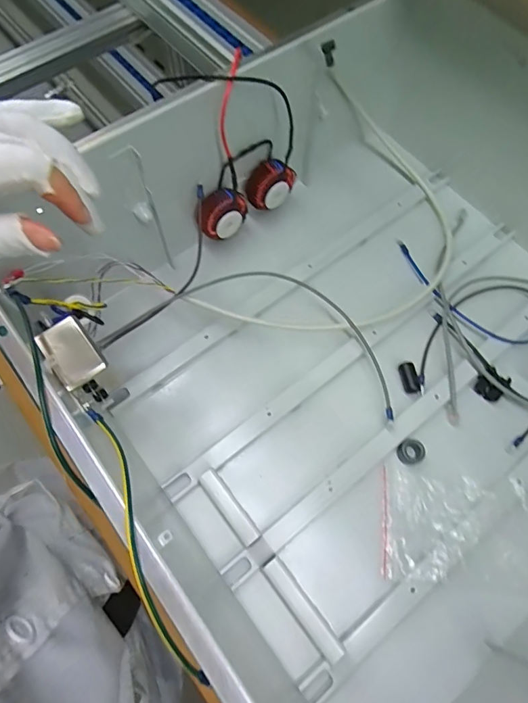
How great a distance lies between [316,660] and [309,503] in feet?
0.489

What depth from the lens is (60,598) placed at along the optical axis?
31.7 centimetres

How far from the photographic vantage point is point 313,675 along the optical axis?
433 millimetres

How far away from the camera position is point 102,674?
0.291m

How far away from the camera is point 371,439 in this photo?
519mm

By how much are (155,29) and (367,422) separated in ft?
3.651

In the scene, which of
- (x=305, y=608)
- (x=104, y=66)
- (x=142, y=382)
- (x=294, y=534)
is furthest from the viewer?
(x=104, y=66)

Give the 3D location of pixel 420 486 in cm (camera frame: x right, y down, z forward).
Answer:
(18.1, 15.7, 50.6)

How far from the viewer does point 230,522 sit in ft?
1.495

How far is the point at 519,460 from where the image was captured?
523 mm

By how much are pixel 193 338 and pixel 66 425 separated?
0.871 feet

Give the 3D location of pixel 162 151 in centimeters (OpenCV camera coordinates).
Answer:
(-10.9, -21.3, 46.5)

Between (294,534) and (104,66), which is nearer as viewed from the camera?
(294,534)

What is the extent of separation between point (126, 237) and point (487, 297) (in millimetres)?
481

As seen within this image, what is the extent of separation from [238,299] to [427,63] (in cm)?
39.9

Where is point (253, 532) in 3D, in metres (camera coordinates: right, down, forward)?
(-0.011, 0.188, 0.453)

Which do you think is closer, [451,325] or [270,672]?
[270,672]

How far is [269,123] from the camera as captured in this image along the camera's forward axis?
1.718 feet

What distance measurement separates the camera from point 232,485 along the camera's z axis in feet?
1.658

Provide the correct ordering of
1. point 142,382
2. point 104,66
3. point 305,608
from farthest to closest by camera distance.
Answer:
point 104,66, point 142,382, point 305,608

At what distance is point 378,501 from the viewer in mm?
494

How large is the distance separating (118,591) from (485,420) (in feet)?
1.520
